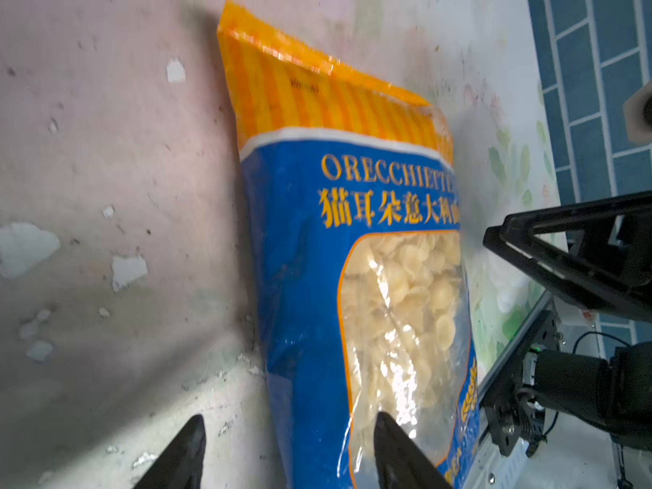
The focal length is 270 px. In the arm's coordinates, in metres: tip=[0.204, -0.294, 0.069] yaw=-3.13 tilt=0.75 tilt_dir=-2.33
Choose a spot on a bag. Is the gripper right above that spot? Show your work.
Bag: pixel (345, 145)
Spot straight below the gripper: (222, 376)
Gap right in the picture ≈ 0.045 m
Gap up in the picture ≈ 0.109 m
Picture right, in the arm's axes = (cos(yaw), sin(yaw)) = (cos(-3.13), sin(-3.13)) = (-1.000, -0.012)
Picture up, in the arm's axes = (-sin(yaw), cos(yaw)) = (0.012, -1.000)
Move = gap right · picture right + gap up · picture up = 0.045 · (-1.000, -0.012) + 0.109 · (0.012, -1.000) = (-0.044, -0.110) m
New position = tip + move = (0.204, -0.294) + (-0.044, -0.110) = (0.160, -0.404) m
Distance to move = √((-0.044)² + (-0.110)²) = 0.118 m
Lined up (within 0.02 m)? 0.118 ≥ 0.02, so no
